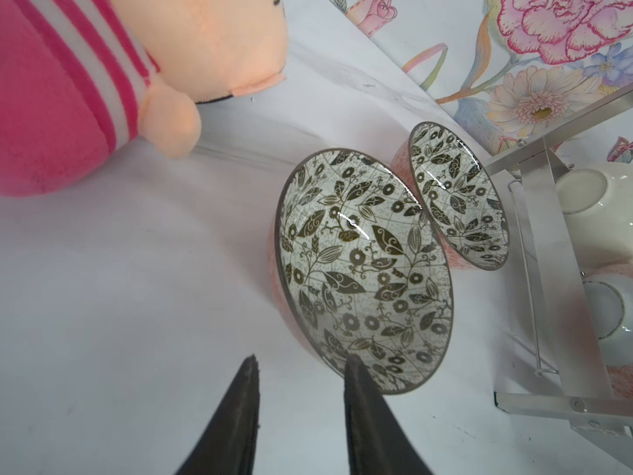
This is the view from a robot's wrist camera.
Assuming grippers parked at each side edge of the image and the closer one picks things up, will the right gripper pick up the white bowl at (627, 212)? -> Yes
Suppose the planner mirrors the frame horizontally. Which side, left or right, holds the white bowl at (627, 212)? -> Left
